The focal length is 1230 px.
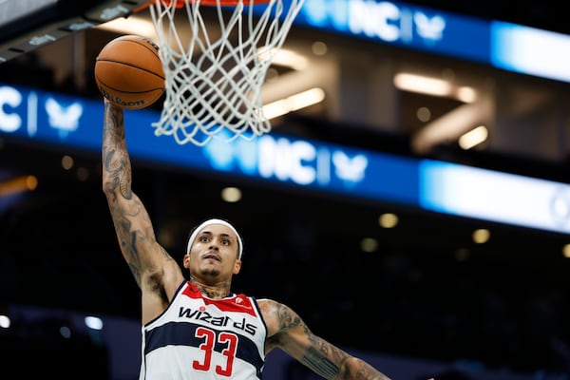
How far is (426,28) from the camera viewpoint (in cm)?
1522

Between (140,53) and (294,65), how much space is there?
35.9ft

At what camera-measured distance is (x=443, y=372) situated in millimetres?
13672

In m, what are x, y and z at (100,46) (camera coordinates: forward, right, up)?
(14.67, -2.20, 1.72)

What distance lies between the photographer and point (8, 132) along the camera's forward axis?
12.2 meters

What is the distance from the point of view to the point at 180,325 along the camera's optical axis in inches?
220

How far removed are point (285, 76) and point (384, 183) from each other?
9.59ft

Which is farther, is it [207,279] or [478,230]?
[478,230]

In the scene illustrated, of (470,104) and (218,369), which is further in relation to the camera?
(470,104)

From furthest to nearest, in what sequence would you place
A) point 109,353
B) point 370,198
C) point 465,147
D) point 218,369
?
point 465,147, point 370,198, point 109,353, point 218,369

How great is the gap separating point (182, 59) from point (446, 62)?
11759mm

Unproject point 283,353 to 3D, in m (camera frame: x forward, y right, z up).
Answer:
(12.97, -0.02, -1.73)

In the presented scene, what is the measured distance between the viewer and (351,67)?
1741 cm

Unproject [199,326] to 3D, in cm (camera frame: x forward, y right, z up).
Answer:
(560, -39, -62)

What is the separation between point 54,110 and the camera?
12.5 meters

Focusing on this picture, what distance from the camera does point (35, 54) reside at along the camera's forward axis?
1338 cm

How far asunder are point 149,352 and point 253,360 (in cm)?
49

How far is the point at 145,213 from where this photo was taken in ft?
19.6

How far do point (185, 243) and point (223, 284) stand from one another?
8.60 meters

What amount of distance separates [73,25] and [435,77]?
43.9 feet

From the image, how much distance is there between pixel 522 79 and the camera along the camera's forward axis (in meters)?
18.2

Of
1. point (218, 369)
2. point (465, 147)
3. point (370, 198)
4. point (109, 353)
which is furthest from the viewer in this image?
point (465, 147)

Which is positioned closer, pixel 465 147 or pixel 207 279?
pixel 207 279
